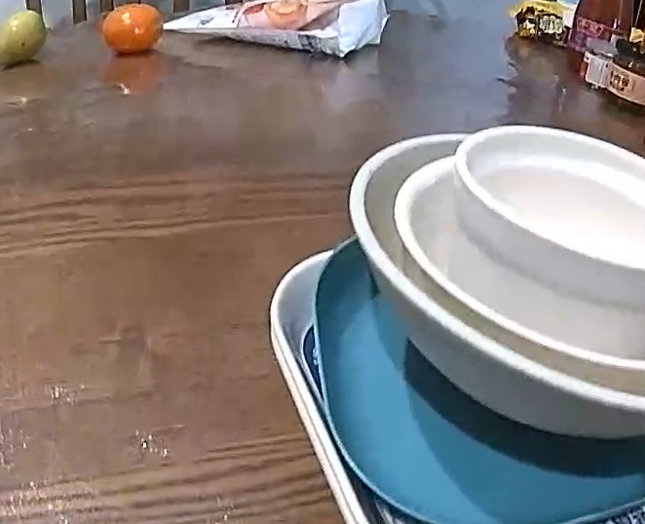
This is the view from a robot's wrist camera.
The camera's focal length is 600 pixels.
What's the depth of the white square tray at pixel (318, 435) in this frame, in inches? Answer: 6.2 in
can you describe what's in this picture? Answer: a wooden table with white bowls nested on a teal plate and a white tray, with some fruit, a plastic bag and a few jars toward the back.
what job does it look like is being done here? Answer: stacking dishes, it seems
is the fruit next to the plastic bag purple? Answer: no, it's orange
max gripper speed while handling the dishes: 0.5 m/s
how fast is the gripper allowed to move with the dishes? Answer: 0.5 m/s at most
